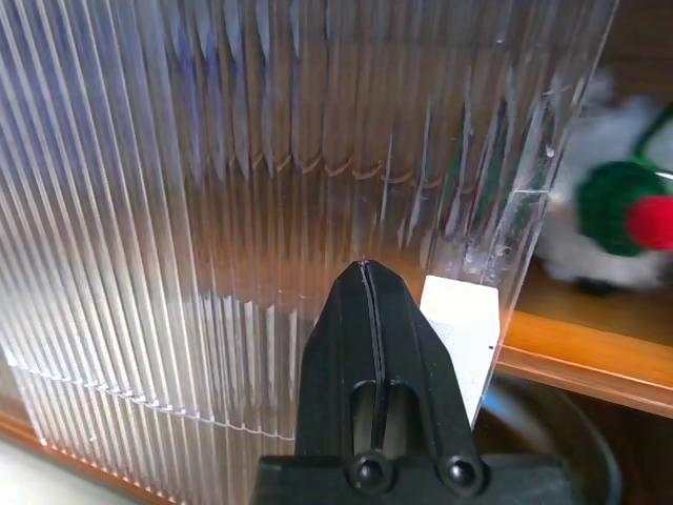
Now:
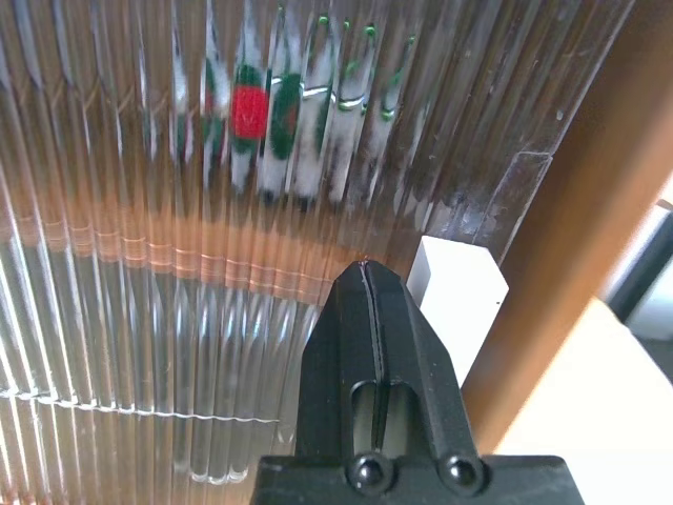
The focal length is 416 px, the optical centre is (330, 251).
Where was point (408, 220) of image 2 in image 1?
moved
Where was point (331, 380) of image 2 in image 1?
on the gripper
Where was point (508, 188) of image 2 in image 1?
moved
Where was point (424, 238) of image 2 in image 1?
moved
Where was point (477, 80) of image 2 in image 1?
moved
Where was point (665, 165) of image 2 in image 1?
out of view
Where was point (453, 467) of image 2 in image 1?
on the gripper
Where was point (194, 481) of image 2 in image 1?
out of view
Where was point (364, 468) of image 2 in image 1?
on the gripper
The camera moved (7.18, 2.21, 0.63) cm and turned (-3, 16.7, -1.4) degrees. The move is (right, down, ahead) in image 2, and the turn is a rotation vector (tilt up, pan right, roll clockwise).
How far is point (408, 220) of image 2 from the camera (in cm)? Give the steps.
Match in image 1: it moved, so can't triangulate
Depth by eye ≈ 11.4 cm
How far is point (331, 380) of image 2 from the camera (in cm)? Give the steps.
Match in image 1: it moves with the camera, so can't triangulate
Depth by eye ≈ 6.9 cm
